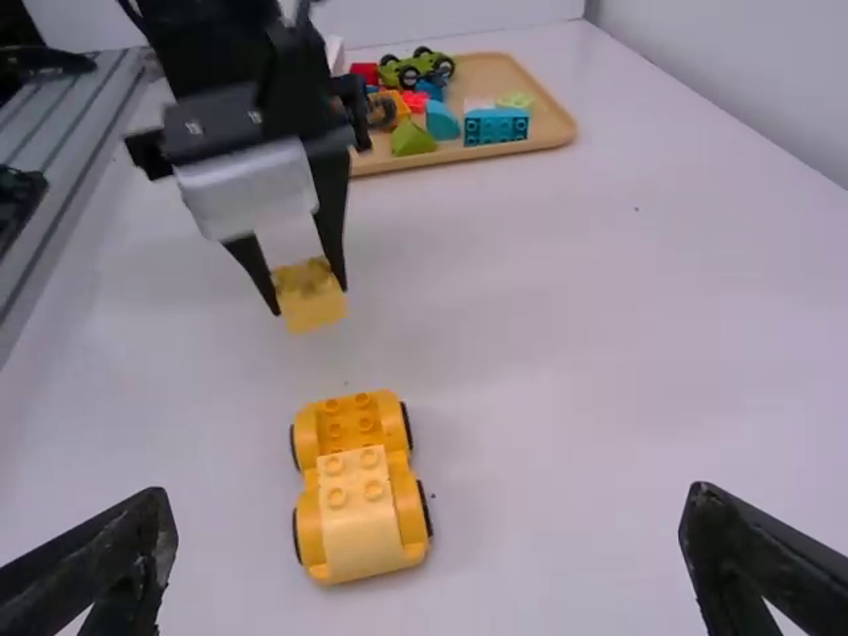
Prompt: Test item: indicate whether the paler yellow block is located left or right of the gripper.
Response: Left.

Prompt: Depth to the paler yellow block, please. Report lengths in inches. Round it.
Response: Approx. 9 in.

